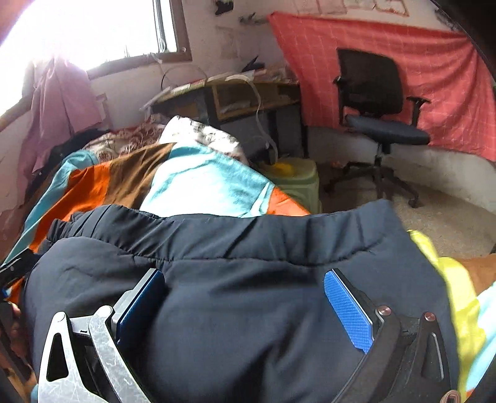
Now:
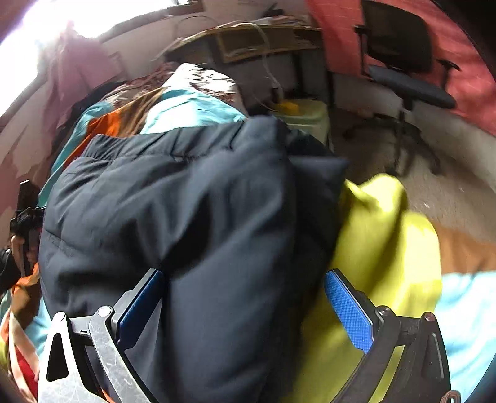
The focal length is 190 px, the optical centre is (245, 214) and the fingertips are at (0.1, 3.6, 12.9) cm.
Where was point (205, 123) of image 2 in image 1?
[237, 193]
